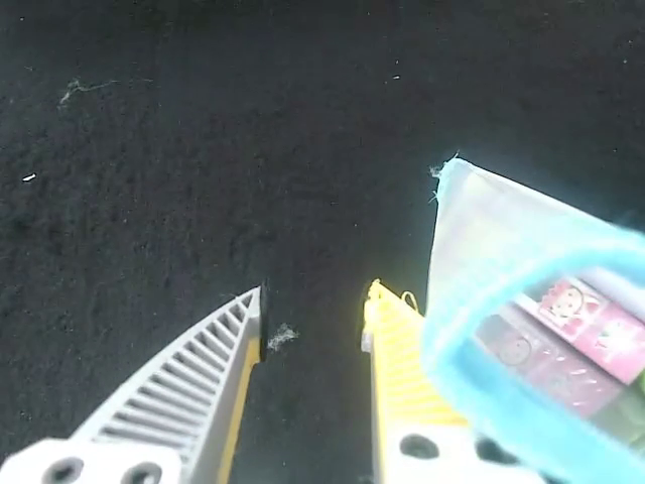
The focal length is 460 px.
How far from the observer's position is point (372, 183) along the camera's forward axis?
0.919 feet

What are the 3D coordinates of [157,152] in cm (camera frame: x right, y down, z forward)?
(-9.9, -5.4, 29.8)

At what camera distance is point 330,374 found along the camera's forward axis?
23.4cm

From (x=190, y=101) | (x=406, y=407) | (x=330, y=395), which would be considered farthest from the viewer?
(x=190, y=101)

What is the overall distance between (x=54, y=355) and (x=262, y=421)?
11.8cm

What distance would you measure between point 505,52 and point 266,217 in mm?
203

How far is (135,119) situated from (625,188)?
31.0cm

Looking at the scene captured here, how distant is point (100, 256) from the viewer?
0.269m

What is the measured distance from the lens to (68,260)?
269mm

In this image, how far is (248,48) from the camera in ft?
1.089

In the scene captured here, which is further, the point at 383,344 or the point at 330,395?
the point at 330,395

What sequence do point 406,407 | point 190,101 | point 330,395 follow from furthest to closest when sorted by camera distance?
point 190,101
point 330,395
point 406,407

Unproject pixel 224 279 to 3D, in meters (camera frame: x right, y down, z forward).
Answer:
(-0.049, 0.025, 0.258)

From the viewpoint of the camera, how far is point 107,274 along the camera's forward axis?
0.263 meters

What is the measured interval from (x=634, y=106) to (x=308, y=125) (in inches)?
8.26

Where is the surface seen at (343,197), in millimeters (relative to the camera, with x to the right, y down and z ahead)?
(20, -23, 277)

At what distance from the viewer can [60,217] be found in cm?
28.1

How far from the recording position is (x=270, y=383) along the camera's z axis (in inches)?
9.18

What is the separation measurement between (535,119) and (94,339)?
294 millimetres

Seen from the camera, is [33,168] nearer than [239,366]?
No

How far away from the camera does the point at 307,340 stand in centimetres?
24.2

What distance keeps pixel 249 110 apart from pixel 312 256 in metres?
0.116
